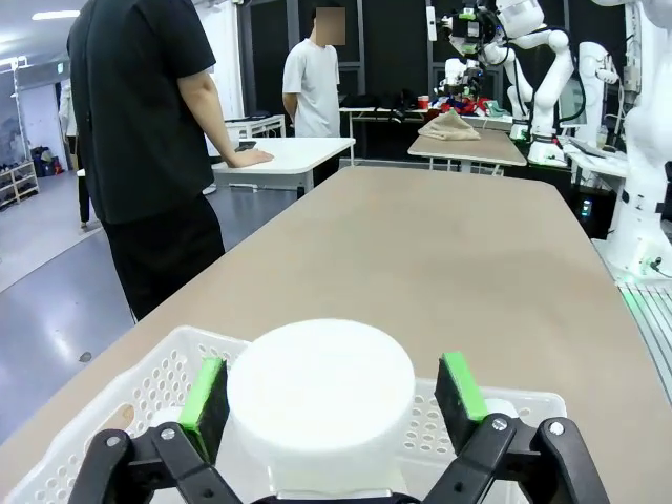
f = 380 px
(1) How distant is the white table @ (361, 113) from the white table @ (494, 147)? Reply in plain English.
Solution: Straight line: 2.856m.
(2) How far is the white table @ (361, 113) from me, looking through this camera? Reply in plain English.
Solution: It's about 4.511m away.
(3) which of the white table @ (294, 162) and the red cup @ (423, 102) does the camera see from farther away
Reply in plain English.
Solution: That would be the red cup.
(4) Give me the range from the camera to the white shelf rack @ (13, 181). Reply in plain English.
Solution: Somewhere near 4.970m.
